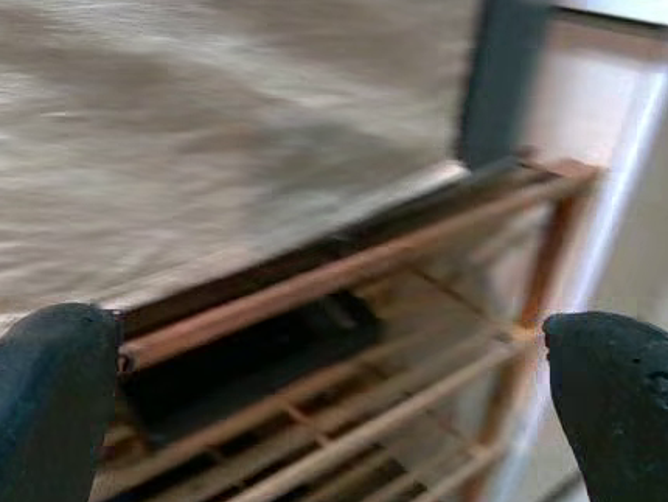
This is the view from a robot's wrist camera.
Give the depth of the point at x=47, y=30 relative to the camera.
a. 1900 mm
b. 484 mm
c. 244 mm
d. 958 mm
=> c
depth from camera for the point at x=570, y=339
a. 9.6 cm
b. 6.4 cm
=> a
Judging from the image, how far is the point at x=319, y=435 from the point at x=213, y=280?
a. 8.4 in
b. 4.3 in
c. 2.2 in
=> a
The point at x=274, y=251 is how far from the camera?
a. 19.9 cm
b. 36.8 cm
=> b
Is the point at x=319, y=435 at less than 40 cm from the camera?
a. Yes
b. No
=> b
